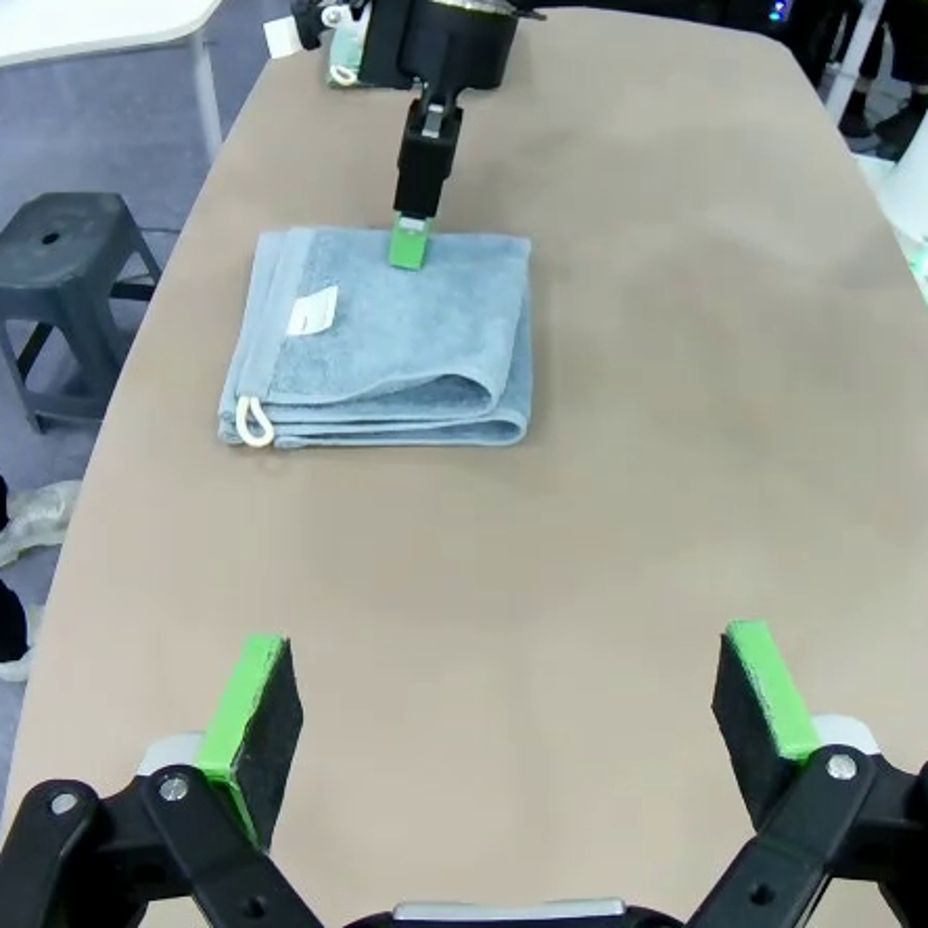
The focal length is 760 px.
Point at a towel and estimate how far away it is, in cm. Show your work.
Location: (362, 352)
Edge pixels: (239, 337), (529, 337)
Apparent size = 529 - 239 = 290 px
Actual size ~ 18.9 cm
Depth = focal length * actual size / apparent size = 760 * 18.9 / 290 = 49.5 cm
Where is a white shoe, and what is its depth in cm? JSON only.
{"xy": [40, 511], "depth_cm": 125.0}
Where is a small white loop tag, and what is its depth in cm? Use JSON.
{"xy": [249, 406], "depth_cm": 43.2}
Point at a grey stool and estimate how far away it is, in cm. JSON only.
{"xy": [51, 274], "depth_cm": 113.3}
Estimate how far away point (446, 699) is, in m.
0.355
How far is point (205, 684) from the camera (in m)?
0.347
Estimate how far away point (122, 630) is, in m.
0.358
